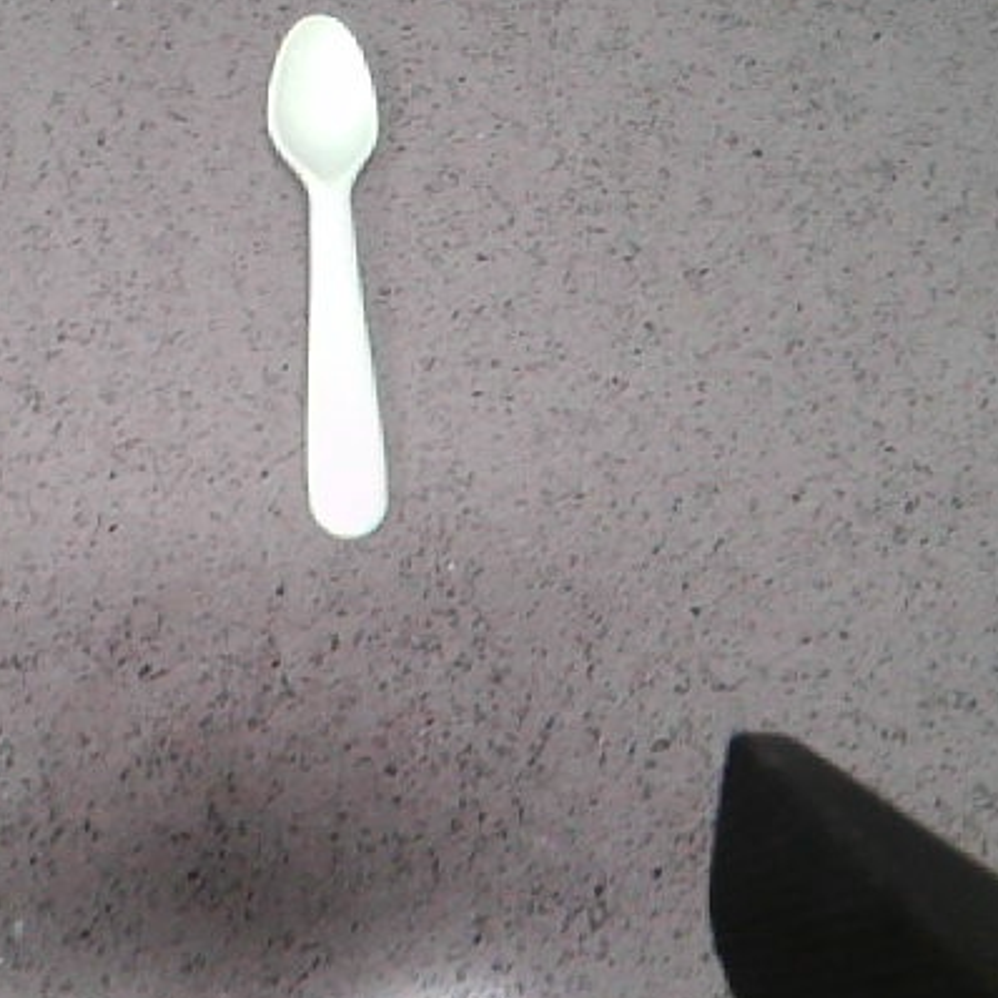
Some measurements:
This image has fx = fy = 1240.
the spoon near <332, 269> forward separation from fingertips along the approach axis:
24.7 cm
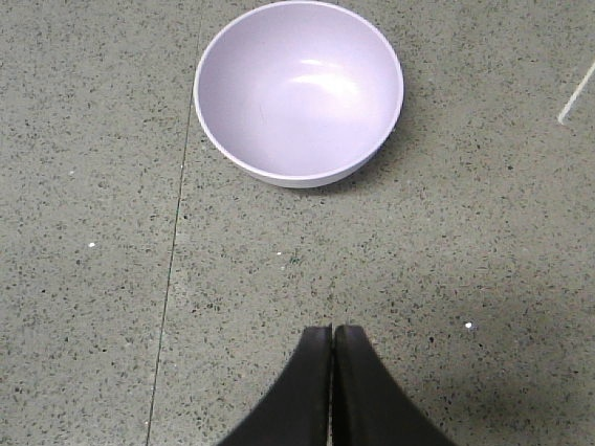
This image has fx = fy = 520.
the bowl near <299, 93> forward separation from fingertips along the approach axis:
29.3 cm
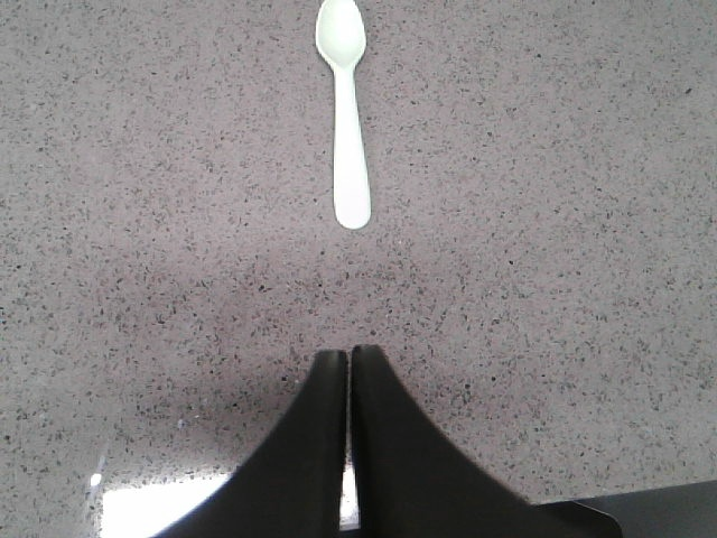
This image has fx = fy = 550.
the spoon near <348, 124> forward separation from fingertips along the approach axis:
24.0 cm
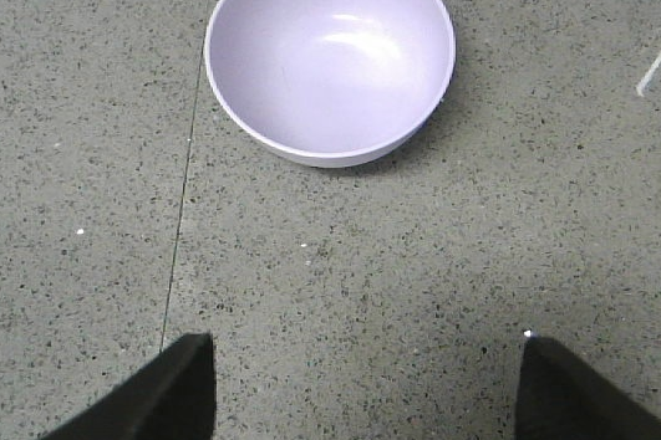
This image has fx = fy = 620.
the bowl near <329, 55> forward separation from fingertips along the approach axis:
29.1 cm
